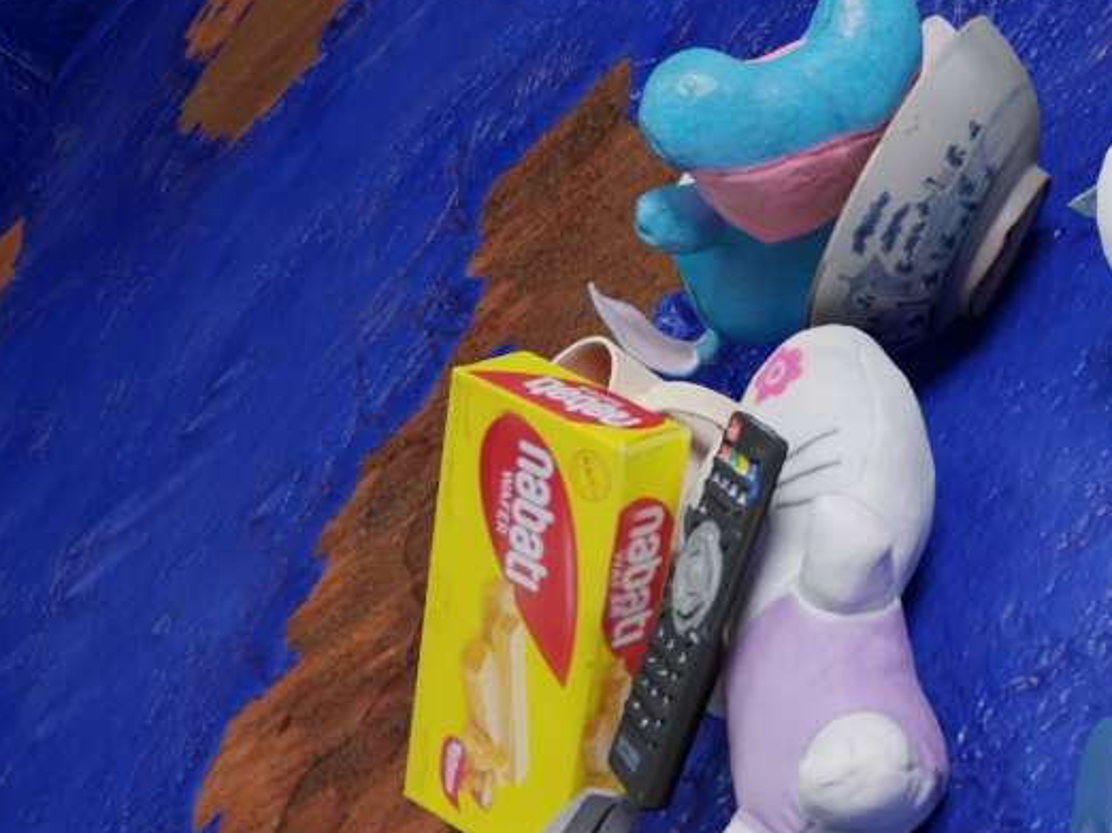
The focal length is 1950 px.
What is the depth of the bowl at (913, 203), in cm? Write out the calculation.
Edges: (986, 18), (822, 325)
Physical size parallel to the image plane ~ 14.1 cm
Size in the image = sqrt((986 - 822)**2 + (325 - 18)**2) = 348 px
Distance = focal length * physical size / size in the image = 1950 * 14.1 / 348 = 79.0 cm
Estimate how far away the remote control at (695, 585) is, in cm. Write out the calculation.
Edges: (756, 421), (635, 806)
Physical size parallel to the image plane ~ 14.3 cm
Size in the image = sqrt((756 - 635)**2 + (806 - 421)**2) = 404 px
Distance = focal length * physical size / size in the image = 1950 * 14.3 / 404 = 69.0 cm
